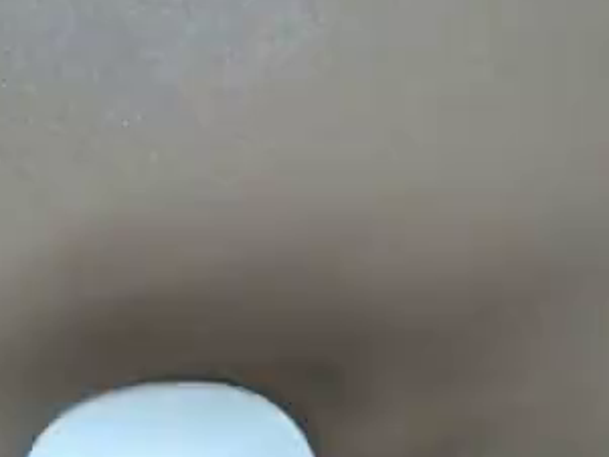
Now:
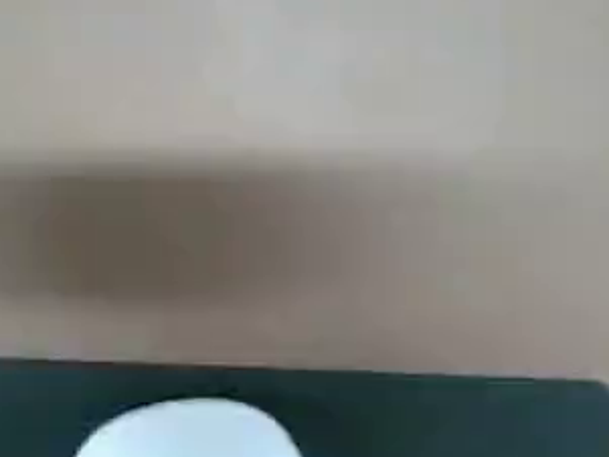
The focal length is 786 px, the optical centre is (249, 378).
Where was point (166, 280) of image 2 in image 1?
out of view
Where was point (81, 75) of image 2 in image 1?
out of view
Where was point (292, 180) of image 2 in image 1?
out of view
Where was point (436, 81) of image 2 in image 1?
out of view
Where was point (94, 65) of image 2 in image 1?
out of view
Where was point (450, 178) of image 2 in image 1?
out of view
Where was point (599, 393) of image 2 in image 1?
out of view
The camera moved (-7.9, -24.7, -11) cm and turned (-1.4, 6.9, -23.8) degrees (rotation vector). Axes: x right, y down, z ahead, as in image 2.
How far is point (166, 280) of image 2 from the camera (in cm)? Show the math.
Match in image 1: out of view, so can't triangulate
Depth ≈ 18.4 cm
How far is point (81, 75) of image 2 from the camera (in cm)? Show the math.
Match in image 1: out of view, so can't triangulate
Depth ≈ 17.2 cm
